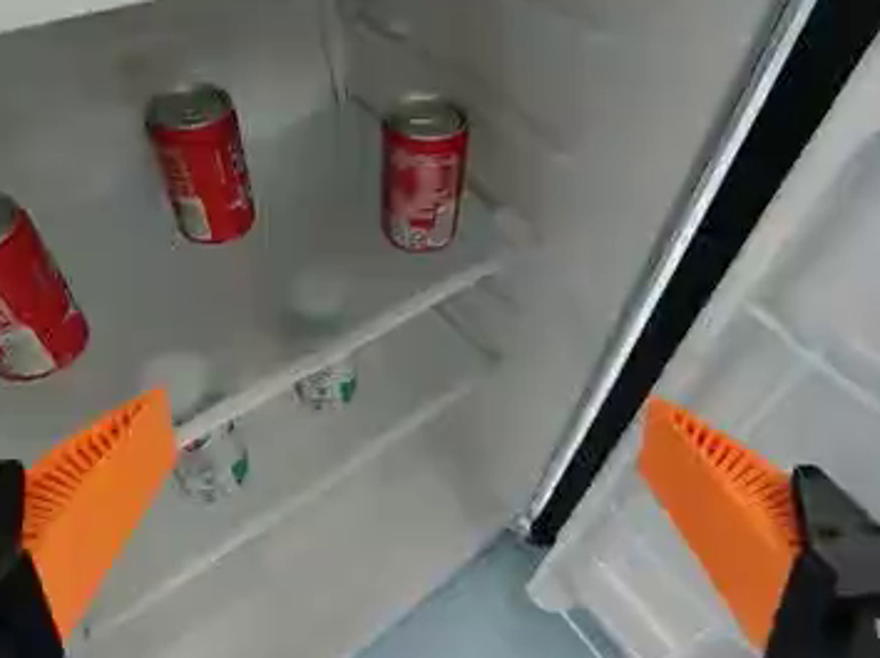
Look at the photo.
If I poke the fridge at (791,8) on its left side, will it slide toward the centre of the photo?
no
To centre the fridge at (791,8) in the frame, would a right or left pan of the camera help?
right
